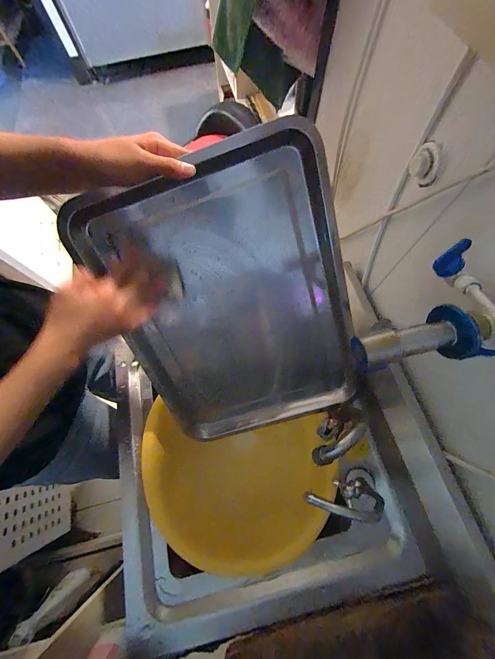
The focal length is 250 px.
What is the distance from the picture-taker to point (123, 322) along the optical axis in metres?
0.337

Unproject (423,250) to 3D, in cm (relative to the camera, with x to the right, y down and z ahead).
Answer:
(23.8, -10.7, 33.5)

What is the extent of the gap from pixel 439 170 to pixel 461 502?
0.401 metres

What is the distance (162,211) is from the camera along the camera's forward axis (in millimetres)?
325

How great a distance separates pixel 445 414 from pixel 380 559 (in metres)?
0.255

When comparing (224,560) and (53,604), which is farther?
(53,604)

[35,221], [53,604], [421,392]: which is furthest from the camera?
[35,221]

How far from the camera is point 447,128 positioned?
9.34 inches

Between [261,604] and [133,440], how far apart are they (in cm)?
32.8

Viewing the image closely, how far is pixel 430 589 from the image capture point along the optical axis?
0.363m

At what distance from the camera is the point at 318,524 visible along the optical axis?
0.418 metres

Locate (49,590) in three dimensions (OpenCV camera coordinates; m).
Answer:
(-0.689, 0.912, 0.863)

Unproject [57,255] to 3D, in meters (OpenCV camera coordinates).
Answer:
(-0.944, -0.367, 1.227)

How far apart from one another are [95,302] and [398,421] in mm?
458

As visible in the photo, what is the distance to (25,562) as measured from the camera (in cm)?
93.0

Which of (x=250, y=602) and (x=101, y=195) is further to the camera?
(x=250, y=602)

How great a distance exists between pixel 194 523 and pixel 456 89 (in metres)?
0.640

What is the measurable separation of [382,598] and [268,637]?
0.578ft

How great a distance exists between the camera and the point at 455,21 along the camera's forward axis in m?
0.157

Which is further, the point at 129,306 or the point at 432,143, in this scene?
the point at 129,306

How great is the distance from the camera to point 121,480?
1222 millimetres

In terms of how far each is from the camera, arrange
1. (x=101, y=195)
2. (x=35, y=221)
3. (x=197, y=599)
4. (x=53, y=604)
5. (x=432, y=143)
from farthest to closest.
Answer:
(x=35, y=221) > (x=53, y=604) > (x=197, y=599) > (x=101, y=195) > (x=432, y=143)

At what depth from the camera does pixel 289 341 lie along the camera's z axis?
42.7 centimetres
